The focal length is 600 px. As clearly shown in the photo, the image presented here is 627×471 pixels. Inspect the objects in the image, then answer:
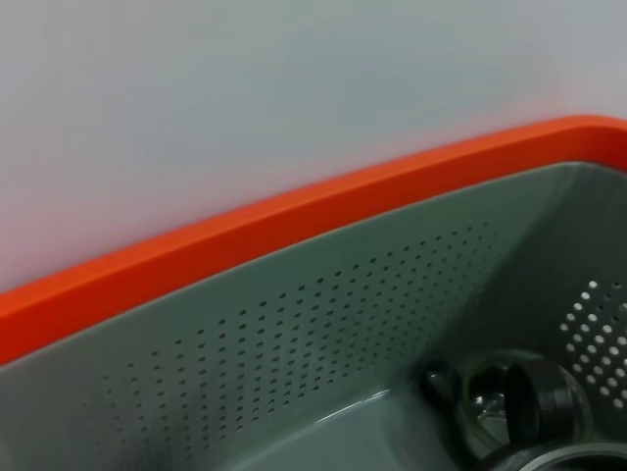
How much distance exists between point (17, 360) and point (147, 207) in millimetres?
66

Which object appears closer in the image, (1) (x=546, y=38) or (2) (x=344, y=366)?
(1) (x=546, y=38)

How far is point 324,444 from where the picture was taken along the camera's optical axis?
36.1 centimetres

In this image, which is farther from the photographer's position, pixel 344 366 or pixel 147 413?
pixel 344 366

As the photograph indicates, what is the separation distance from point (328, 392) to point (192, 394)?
0.107 meters

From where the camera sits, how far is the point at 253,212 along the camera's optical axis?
22.7cm

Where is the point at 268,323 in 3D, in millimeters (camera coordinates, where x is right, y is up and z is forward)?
(-17, -38, 273)

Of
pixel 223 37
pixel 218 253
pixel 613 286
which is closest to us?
pixel 223 37

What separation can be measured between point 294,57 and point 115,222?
0.086m

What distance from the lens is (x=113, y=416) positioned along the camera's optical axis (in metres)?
0.252

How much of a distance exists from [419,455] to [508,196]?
0.165 m

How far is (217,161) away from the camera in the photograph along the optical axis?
0.219 m

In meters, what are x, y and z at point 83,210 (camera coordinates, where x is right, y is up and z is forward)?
(-0.076, 0.010, 0.205)

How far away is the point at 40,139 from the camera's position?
0.602 feet

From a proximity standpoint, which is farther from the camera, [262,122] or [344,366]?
[344,366]

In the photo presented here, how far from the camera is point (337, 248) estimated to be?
10.35 inches

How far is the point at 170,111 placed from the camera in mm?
198

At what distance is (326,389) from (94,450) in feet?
0.457

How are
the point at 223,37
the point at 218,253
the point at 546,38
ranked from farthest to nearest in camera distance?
the point at 546,38 → the point at 218,253 → the point at 223,37

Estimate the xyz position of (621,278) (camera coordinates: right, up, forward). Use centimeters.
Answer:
(17.3, -2.1, 33.1)

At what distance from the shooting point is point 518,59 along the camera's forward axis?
26.4 centimetres

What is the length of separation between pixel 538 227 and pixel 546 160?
4.8 centimetres

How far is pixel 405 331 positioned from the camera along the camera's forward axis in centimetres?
35.5
